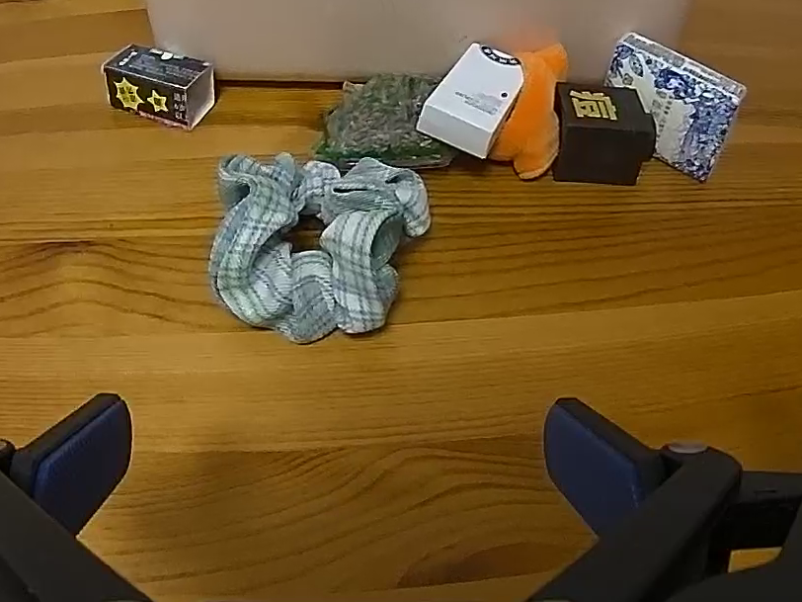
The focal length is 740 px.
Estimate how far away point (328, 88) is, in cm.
35.3
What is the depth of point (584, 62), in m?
0.331
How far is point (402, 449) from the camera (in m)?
0.223
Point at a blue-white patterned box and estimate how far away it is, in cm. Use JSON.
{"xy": [675, 103], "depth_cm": 29.8}
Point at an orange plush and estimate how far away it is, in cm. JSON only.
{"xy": [536, 113], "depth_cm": 29.6}
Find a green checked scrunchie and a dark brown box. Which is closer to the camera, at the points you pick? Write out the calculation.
Green checked scrunchie: pixel (313, 252), depth ≈ 24.1 cm
Dark brown box: pixel (601, 131), depth ≈ 28.8 cm
Compare the depths: 24.1 < 28.8
Closer to the camera: green checked scrunchie
